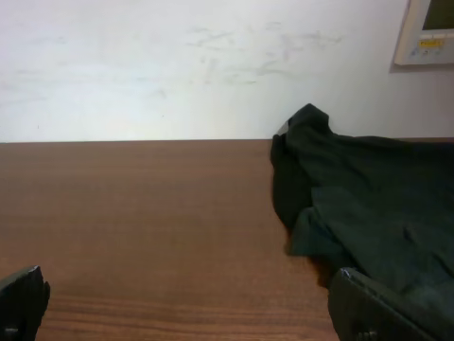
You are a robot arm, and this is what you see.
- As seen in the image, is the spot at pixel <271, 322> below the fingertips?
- Yes
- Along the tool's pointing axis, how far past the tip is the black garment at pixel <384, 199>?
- 10.2in
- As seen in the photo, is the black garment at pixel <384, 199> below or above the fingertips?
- Above
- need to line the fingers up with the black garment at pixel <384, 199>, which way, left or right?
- Right
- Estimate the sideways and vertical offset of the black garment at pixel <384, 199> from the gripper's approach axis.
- 9.6in to the right, then 4.7in down
